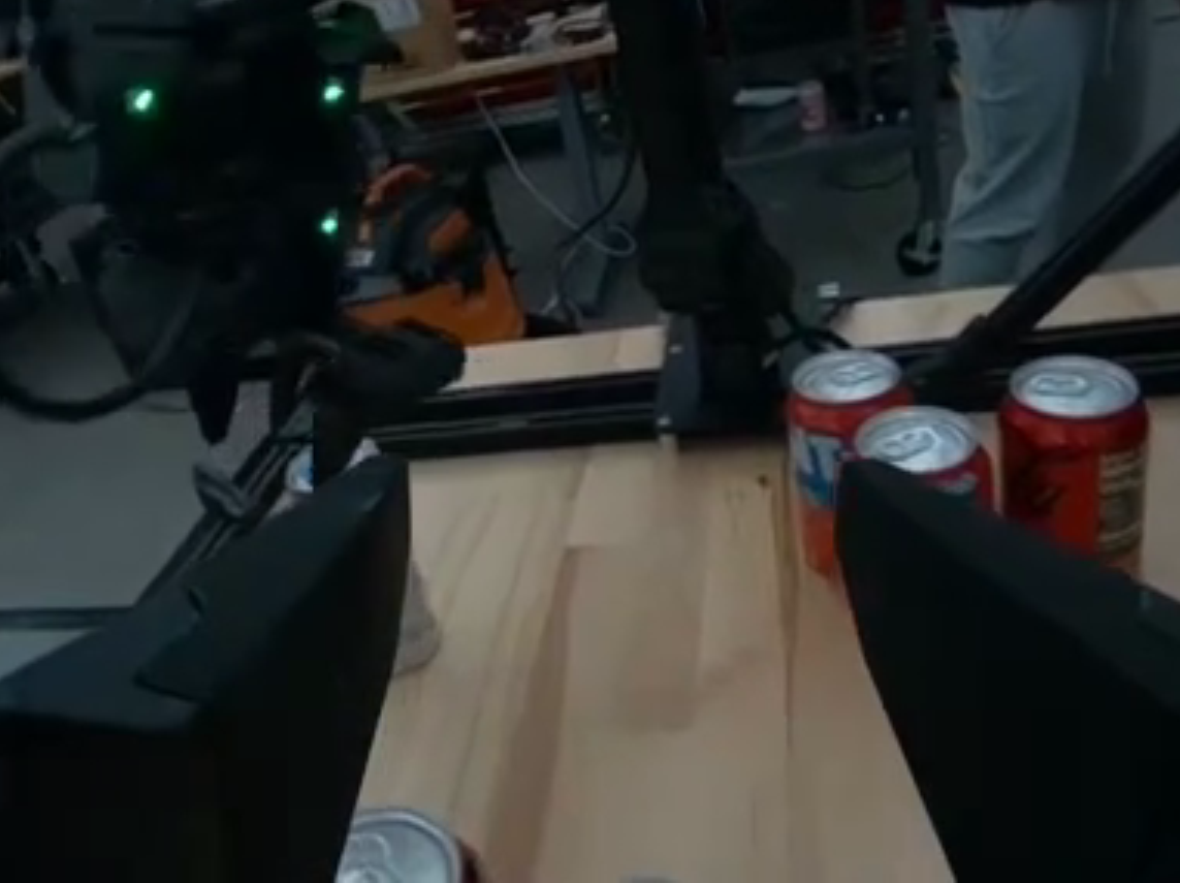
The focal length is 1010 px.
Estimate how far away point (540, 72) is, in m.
2.747
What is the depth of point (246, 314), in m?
0.401
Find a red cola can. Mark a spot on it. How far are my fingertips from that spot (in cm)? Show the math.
Where the fingertips would meet: at (635, 509), depth ≈ 11.0 cm
Red cola can: at (918, 438), depth ≈ 46.0 cm
Forward = object depth − fingertip depth = 46.0 − 11.0 = 35.0 cm
Right of the fingertips ≈ 16.3 cm
Down from the fingertips ≈ 2.9 cm
Distance = √(forward² + right² + down²) = √(35.0² + 16.3² + 2.9²) = 38.7 cm
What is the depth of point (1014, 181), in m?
1.636
